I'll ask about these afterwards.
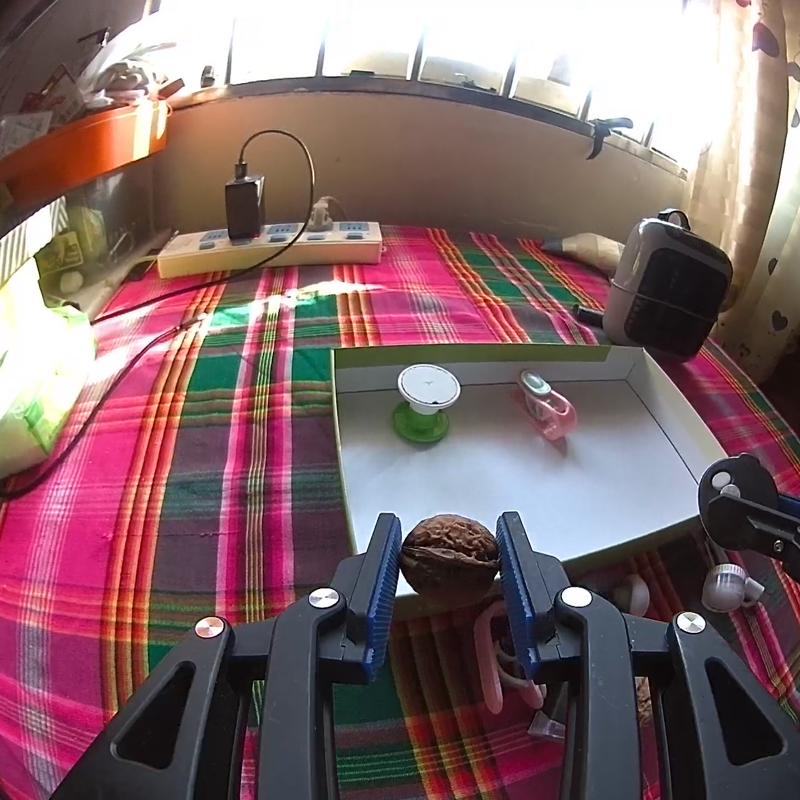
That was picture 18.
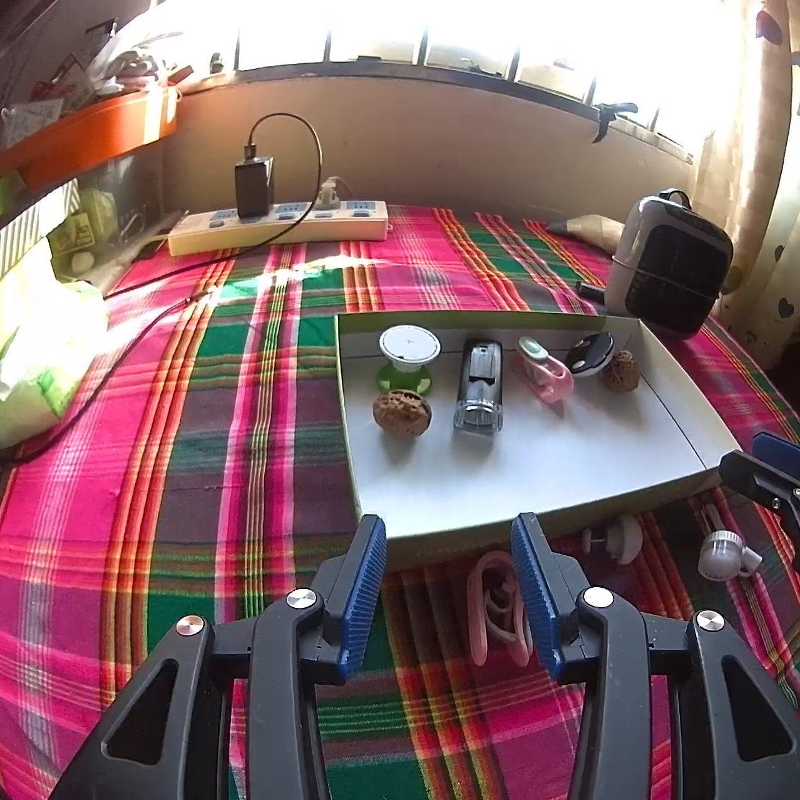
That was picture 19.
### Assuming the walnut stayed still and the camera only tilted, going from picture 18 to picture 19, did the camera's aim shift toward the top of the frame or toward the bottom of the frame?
Toward the bottom of the frame.

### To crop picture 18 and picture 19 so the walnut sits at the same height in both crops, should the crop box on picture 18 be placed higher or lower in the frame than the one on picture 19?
Lower.

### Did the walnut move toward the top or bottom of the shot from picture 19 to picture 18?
Bottom.

